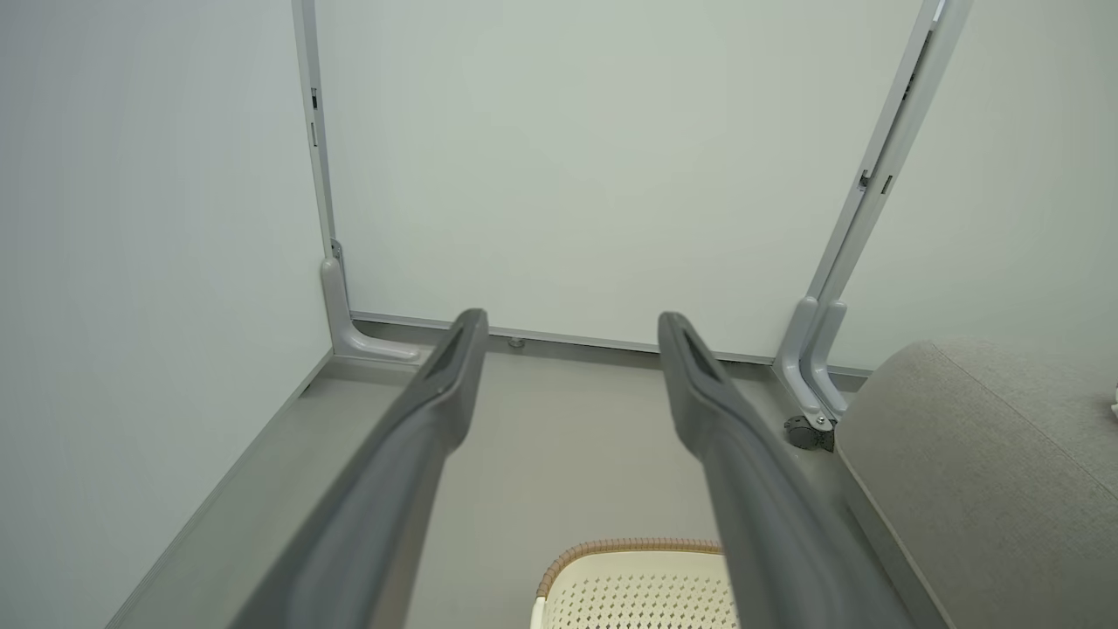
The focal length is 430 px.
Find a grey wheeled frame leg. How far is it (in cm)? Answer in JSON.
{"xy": [821, 343], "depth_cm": 90.9}
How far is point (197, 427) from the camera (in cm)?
46.9
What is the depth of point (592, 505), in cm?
66.1
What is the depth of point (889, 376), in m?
0.605
